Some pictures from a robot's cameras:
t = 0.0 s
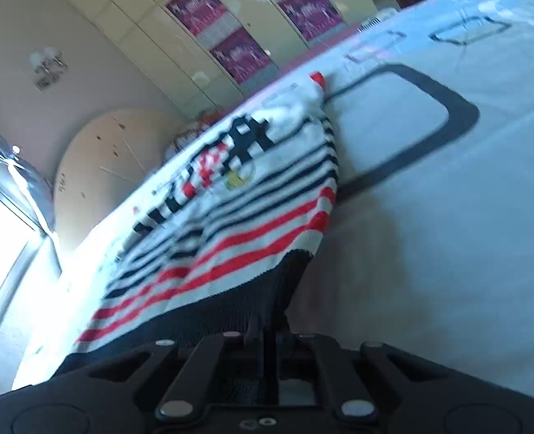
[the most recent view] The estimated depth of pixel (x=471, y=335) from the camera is 12 cm.
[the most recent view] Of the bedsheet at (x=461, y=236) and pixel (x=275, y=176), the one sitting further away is pixel (x=275, y=176).
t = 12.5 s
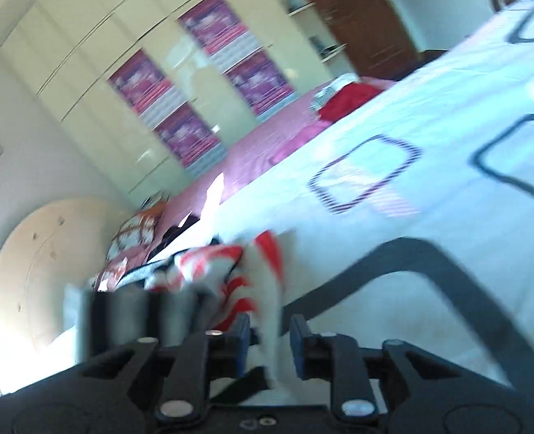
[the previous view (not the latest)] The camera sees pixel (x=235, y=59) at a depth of 252 cm.
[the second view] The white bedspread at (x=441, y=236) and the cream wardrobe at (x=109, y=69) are 267 cm apart.
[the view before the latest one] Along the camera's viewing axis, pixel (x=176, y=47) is 242 cm out.
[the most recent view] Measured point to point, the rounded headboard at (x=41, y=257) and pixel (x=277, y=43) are 226 cm apart.
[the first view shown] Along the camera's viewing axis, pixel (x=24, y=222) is 122 cm out.
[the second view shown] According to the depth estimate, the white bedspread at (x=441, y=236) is 19 cm from the camera.
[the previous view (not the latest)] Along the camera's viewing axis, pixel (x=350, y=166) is 28 cm out.
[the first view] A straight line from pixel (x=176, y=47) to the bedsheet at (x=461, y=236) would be 291 cm long.
